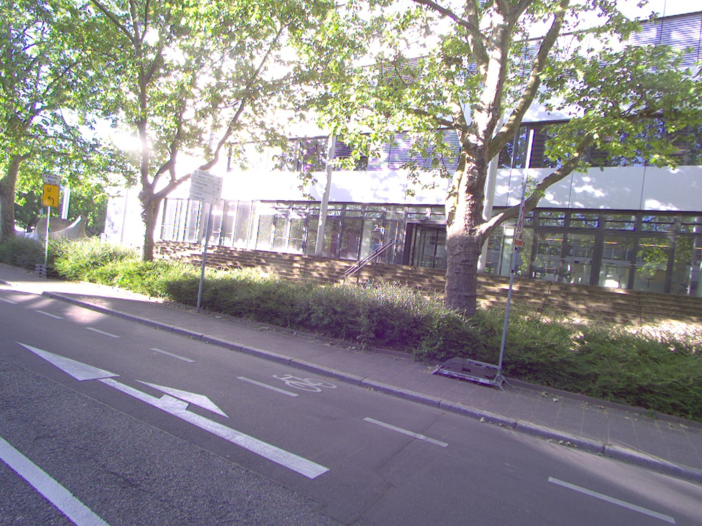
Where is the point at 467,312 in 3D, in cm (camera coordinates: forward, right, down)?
(858, 227, 94)

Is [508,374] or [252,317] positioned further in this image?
[252,317]

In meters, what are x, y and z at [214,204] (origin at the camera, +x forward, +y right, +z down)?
(11.16, -3.57, -1.45)

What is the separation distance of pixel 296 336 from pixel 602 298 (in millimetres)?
10240

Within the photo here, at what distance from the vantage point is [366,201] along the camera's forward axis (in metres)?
23.8

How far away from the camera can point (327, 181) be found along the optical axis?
2050 cm

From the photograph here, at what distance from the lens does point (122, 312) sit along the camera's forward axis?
10.0 metres

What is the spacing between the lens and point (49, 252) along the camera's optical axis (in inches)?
600

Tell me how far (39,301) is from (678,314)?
1733cm

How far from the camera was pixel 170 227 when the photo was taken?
3288 centimetres

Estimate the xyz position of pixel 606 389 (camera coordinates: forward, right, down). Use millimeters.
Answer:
(7011, 4020, 1928)

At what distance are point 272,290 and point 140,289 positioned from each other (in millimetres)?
4467

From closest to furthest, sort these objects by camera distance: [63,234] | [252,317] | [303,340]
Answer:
[303,340] < [252,317] < [63,234]

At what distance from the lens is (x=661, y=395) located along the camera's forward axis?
22.0 feet

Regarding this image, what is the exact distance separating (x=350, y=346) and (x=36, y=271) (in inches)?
549

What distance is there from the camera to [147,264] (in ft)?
43.7

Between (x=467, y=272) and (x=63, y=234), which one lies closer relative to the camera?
(x=467, y=272)

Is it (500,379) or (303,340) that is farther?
(303,340)

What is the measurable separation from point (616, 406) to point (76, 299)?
1204 centimetres

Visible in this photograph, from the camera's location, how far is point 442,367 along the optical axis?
26.4 feet

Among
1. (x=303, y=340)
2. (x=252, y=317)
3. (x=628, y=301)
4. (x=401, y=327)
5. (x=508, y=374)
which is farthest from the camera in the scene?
(x=628, y=301)

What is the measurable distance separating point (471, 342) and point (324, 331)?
3.24 meters

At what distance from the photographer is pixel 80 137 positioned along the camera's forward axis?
2069cm
